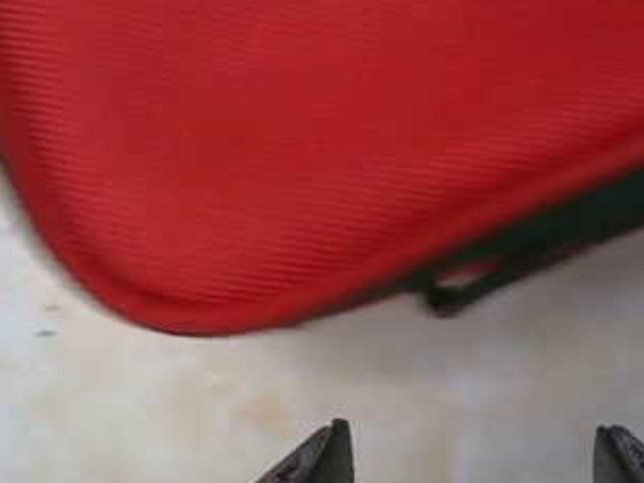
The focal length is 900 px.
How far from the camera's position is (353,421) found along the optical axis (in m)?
0.25

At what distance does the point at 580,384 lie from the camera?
0.24 m

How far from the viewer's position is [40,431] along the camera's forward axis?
268mm

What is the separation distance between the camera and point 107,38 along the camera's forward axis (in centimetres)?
16.7

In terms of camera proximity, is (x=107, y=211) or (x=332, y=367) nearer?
(x=107, y=211)

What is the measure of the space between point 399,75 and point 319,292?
3.9 centimetres

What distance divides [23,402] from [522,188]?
0.18 m

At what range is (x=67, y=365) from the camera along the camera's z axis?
269mm

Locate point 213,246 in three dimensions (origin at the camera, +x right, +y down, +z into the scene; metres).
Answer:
(-0.017, 0.001, 0.157)

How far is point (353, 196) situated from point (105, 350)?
5.46 inches

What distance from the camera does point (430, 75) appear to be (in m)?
0.15

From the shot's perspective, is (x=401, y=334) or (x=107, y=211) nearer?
(x=107, y=211)

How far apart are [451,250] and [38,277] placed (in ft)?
0.52

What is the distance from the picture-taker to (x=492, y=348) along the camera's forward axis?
0.821ft

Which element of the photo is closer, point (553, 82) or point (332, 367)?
point (553, 82)

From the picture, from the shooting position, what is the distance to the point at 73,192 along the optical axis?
0.17 metres

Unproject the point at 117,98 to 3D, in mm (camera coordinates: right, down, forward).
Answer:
(-33, -24, 165)

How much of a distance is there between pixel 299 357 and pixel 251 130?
0.11 metres

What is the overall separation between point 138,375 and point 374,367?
6.6 centimetres

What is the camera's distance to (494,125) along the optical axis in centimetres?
15.0

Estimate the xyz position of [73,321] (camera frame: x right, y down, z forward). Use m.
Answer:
(-0.068, 0.023, 0.271)
